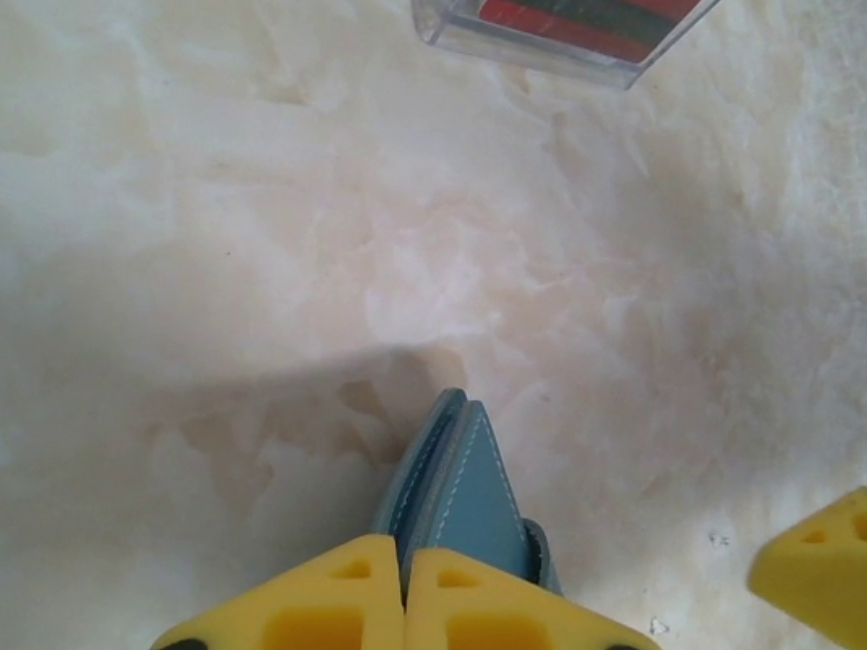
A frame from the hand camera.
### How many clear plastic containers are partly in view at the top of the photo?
Just one

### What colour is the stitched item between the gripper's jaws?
The stitched item is a greyish blue.

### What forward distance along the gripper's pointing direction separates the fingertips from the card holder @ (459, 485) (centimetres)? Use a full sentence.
The forward offset of the card holder @ (459, 485) from the gripper's fingertips along the gripper's axis is 2.4 cm.

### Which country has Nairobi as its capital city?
Nairobi is the capital of Kenya.

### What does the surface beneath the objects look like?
It is a pale cream and beige surface with a marble-like pattern.

